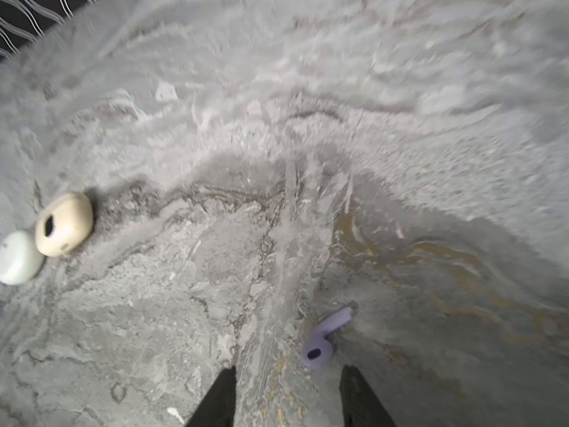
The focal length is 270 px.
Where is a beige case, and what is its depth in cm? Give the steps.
Location: (65, 222)
Edge pixels: (48, 206), (79, 244)
Span in pixels = sqrt((79 - 48)^2 + (244 - 206)^2) = 49 px
True span ≈ 4.0 cm
Distance from the camera = focal length * true span / span in pixels = 270 * 4.0 / 49 = 22.0 cm
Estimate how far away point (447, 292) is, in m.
0.121
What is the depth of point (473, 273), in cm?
11.9
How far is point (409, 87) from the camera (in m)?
0.156
